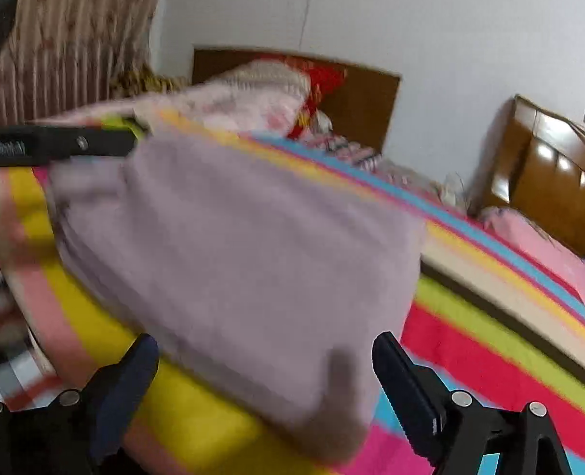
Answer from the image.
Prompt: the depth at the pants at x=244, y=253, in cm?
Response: About 19.5 cm.

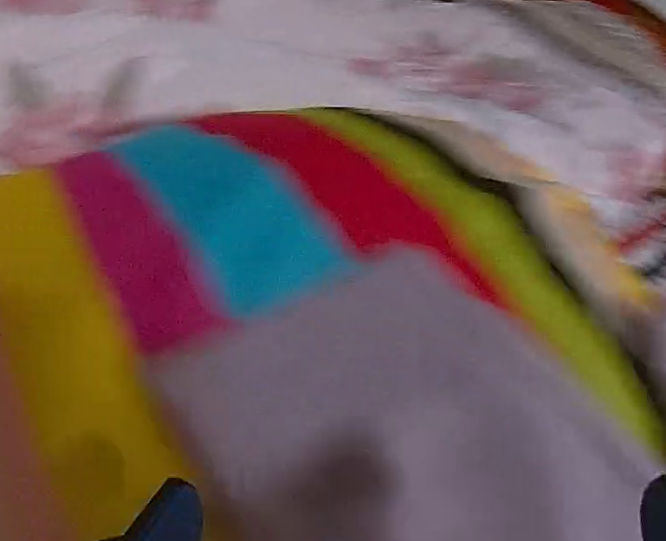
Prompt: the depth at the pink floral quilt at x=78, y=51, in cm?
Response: About 41.4 cm.

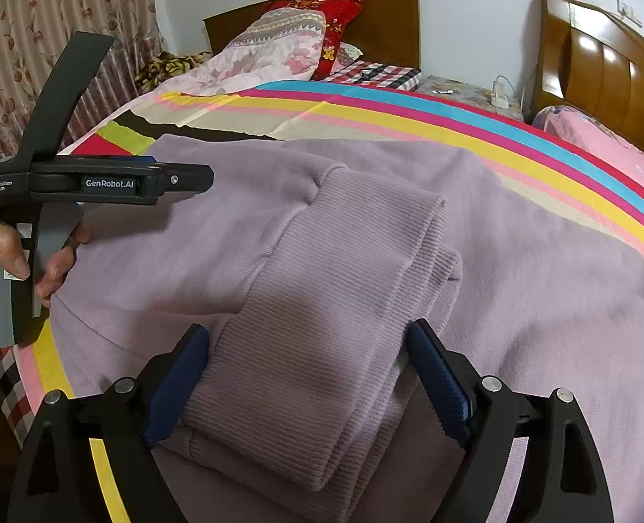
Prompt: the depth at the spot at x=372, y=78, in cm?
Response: About 104.5 cm.

